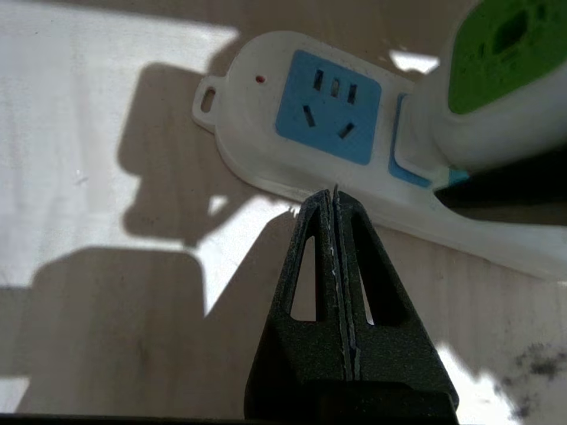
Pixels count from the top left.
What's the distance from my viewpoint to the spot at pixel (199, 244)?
About 14.5 cm.

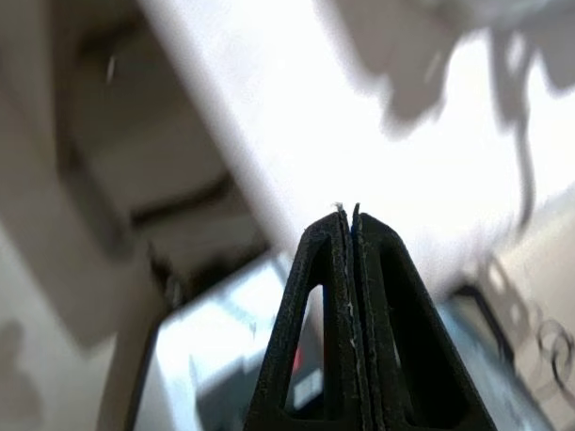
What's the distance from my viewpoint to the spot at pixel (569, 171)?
About 28.1 cm.

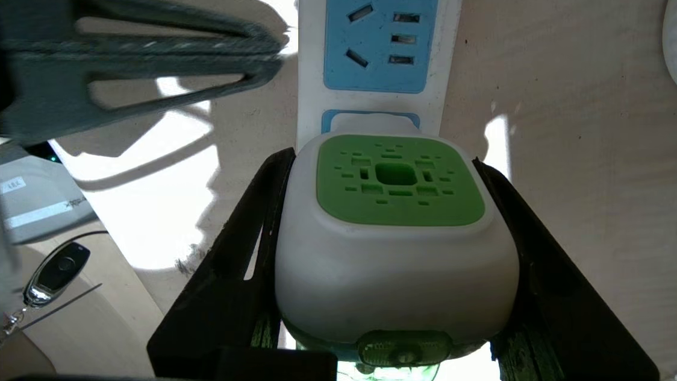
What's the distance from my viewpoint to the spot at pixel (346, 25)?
About 14.3 cm.

